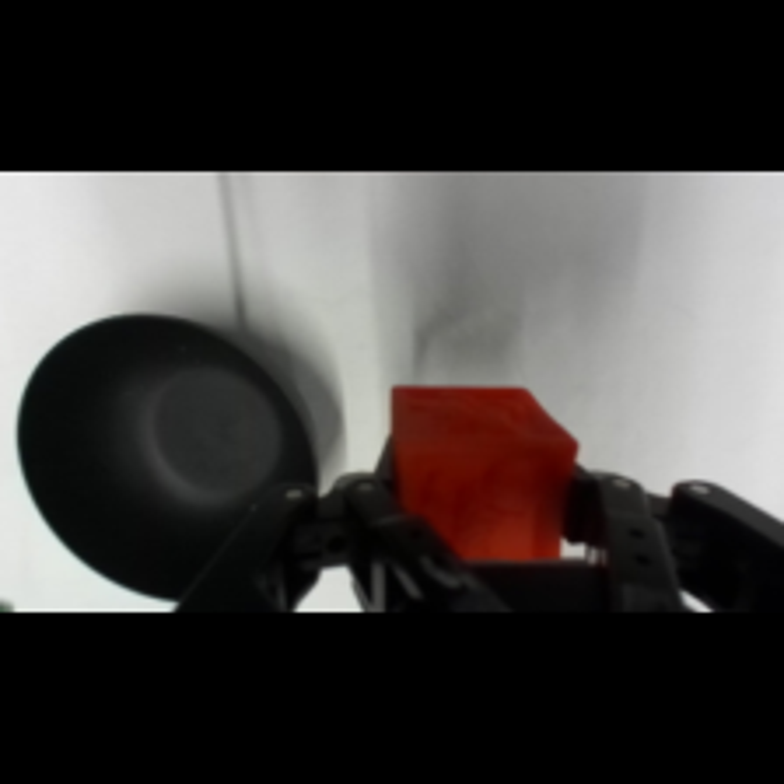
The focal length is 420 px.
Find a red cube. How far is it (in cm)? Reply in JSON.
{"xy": [477, 470], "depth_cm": 12.2}
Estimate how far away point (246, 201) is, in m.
0.252
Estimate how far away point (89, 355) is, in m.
0.237
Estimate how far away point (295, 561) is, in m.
0.106
